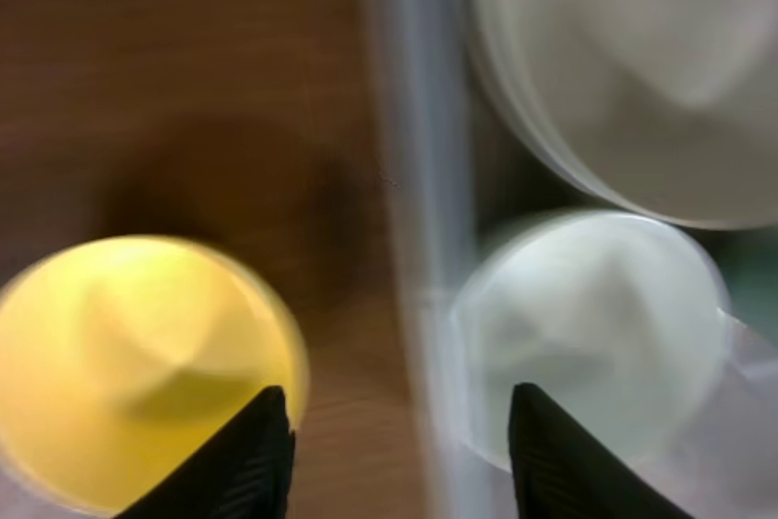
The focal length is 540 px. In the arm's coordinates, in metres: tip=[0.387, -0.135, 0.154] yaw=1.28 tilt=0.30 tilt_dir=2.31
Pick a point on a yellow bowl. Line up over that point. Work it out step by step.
Yellow bowl: at (137, 335)
Where the gripper would land: (350, 225)
Gap right in the picture ≈ -0.099 m
Gap up in the picture ≈ -0.049 m
Picture right, in the arm's axes = (cos(yaw), sin(yaw)) = (cos(1.28), sin(1.28)) = (0.287, 0.958)
Picture up, in the arm's axes = (-sin(yaw), cos(yaw)) = (-0.958, 0.287)
Move = gap right × picture right + gap up × picture up = -0.099 × (0.287, 0.958) + (-0.049) × (-0.958, 0.287) = (0.019, -0.109) m
Goal = tip + move = (0.387, -0.135) + (0.019, -0.109) = (0.406, -0.244) m
Distance to move = √(0.019² + (-0.109)²) = 0.111 m
Lined up before the move (within 0.02 m)? 0.111 ≥ 0.02, so no
